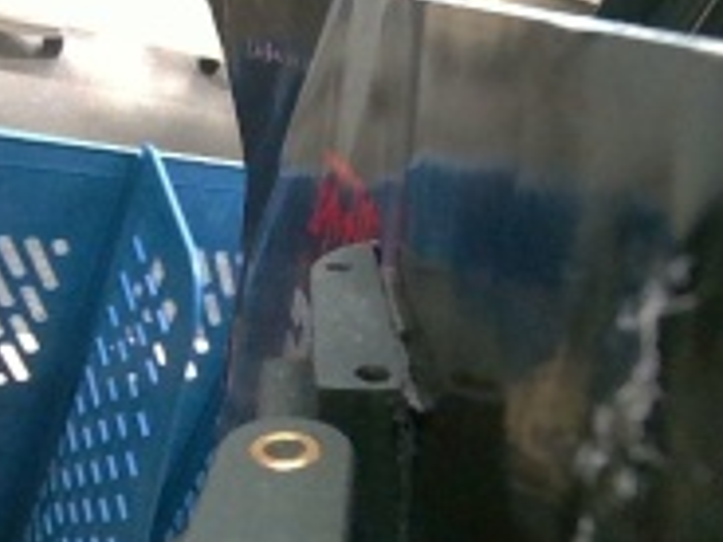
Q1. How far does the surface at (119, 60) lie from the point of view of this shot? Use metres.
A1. 2.209 m

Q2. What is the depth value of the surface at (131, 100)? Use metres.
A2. 2.097 m

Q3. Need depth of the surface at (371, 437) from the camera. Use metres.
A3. 0.085 m

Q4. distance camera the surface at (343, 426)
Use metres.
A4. 0.084 m

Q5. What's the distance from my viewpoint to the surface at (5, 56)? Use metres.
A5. 1.970 m

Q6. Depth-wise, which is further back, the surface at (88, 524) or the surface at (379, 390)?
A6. The surface at (88, 524)

